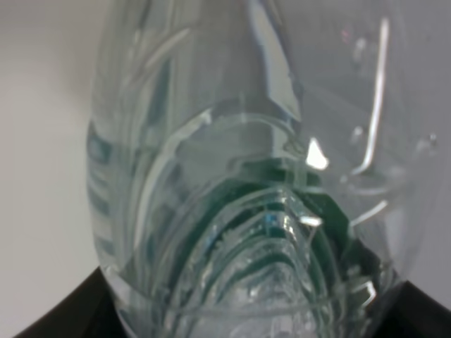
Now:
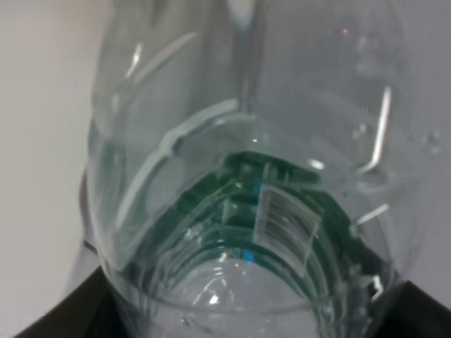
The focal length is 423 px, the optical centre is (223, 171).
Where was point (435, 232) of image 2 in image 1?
out of view
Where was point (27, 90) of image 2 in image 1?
[56, 168]
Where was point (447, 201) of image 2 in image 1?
out of view
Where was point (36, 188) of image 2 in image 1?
[88, 251]
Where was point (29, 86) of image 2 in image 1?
[57, 165]
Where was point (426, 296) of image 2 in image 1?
on the gripper
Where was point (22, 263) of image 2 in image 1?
hidden
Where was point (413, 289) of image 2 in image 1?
on the gripper
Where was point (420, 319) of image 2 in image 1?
on the gripper
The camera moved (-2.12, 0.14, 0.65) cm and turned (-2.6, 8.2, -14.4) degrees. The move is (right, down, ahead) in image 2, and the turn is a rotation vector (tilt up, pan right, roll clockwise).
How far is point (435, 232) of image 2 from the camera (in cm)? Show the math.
Match in image 1: out of view, so can't triangulate
Depth by eye ~ 28.0 cm
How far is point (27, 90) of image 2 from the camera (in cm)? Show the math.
Match in image 1: (56, 168)
Lens distortion: small
Without the rotation = (56, 168) rotated by (2.6, -8.2, 14.4) degrees = (-10, 96)
Parallax in x = -10 - 27 = -37 px
Pixels from centre = -10 - 223 = -233 px
Depth = (focal length * move right - pixels from centre * move ahead) / parallax = (423 * (-2.12) - (-233) * 0.65) / (-37) = (-896.76 - (-151.45)) / (-37) = -745.31 / (-37) = 20.1 cm
